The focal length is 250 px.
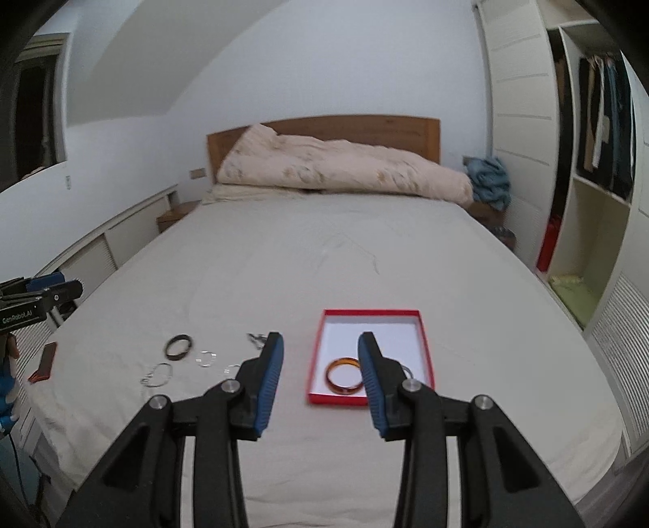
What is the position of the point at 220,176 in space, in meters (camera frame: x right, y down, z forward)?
(-0.689, -0.654, 1.509)

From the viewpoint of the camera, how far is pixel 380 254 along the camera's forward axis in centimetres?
79.2

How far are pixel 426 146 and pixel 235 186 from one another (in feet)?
4.63

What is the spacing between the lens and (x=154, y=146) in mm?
1531

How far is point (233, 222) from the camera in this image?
1.17m

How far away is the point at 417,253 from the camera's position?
78.8 cm

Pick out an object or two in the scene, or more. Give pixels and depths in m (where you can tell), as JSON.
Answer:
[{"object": "red phone", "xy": [44, 360]}, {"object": "red box", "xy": [316, 366], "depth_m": 0.437}, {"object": "amber bangle", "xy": [343, 375]}, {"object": "dark bangle", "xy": [179, 346]}]

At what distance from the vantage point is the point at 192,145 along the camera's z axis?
5.753ft

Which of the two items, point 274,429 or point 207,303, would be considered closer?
point 274,429

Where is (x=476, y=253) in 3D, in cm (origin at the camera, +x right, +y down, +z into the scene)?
(55.2, -7.0, 77.1)

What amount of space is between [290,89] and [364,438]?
201.7 centimetres

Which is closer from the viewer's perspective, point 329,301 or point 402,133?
point 329,301

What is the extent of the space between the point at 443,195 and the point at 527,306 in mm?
956

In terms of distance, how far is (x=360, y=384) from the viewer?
393 mm

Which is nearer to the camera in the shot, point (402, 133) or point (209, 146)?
point (402, 133)

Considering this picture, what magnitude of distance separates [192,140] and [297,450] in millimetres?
2278

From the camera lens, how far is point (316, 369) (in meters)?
0.43

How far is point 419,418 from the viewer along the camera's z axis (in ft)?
0.21
